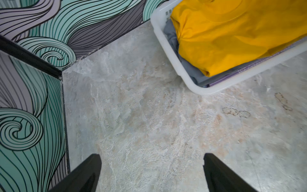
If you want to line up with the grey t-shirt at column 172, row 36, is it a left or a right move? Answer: right
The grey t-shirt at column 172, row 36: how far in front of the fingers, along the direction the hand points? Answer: 27.8 centimetres
